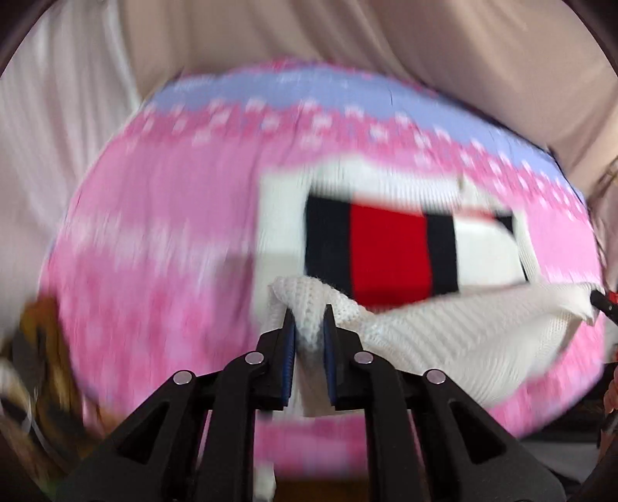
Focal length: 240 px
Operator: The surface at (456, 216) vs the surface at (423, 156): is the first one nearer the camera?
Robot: Yep.
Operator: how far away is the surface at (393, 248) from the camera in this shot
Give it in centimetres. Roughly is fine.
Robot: About 27cm.
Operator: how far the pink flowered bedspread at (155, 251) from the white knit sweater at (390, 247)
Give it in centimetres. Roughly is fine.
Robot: About 31cm.
